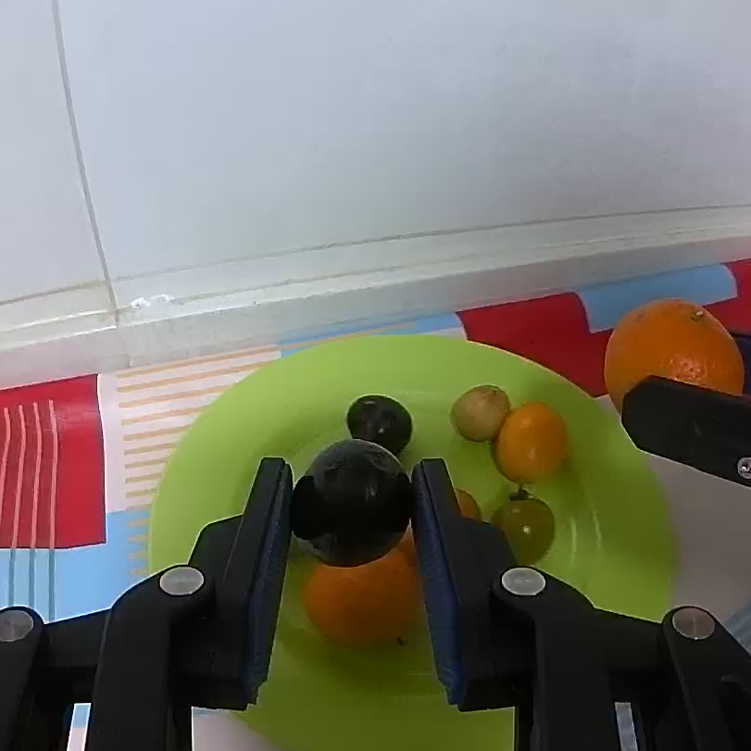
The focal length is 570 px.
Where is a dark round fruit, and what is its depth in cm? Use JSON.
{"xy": [352, 503], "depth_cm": 11.0}
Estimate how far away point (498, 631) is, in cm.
7.1
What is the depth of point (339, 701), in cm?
16.3
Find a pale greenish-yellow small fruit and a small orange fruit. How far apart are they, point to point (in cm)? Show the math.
Pale greenish-yellow small fruit: pixel (480, 412), depth ≈ 25.4 cm
Small orange fruit: pixel (532, 440), depth ≈ 23.6 cm
Offset in the image plane ≈ 2.3 cm
Depth offset = 25.4 - 23.6 = 1.8 cm
Straight-line distance = √(offset in the image plane² + depth offset²) = √(2.3² + 1.8²) = 2.9 cm
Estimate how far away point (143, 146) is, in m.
0.242
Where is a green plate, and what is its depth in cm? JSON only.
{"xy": [618, 563], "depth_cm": 20.1}
